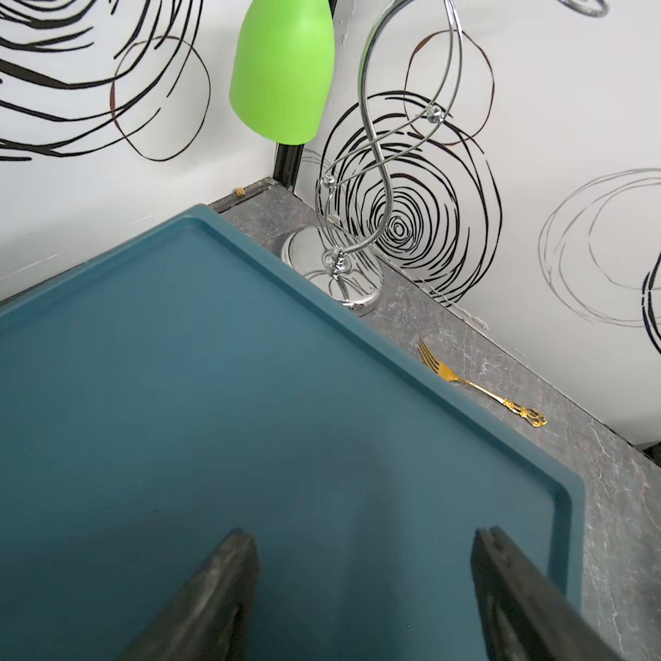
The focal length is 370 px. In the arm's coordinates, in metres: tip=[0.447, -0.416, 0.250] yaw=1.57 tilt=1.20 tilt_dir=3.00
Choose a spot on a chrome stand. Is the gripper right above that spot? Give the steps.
Chrome stand: pixel (340, 267)
Spot straight below the gripper: (341, 560)
Gap right in the picture ≈ 0.045 m
Gap up in the picture ≈ 0.360 m
Picture right, in the arm's axes = (cos(yaw), sin(yaw)) = (cos(1.57), sin(1.57)) = (0.001, 1.000)
Picture up, in the arm's axes = (-sin(yaw), cos(yaw)) = (-1.000, 0.001)
Move = gap right × picture right + gap up × picture up = 0.045 × (0.001, 1.000) + 0.360 × (-1.000, 0.001) = (-0.360, 0.045) m
New position = tip + move = (0.447, -0.416) + (-0.360, 0.045) = (0.087, -0.371) m
Distance to move = √((-0.360)² + 0.045²) = 0.363 m
Lined up (within 0.02 m)? 0.363 ≥ 0.02, so no
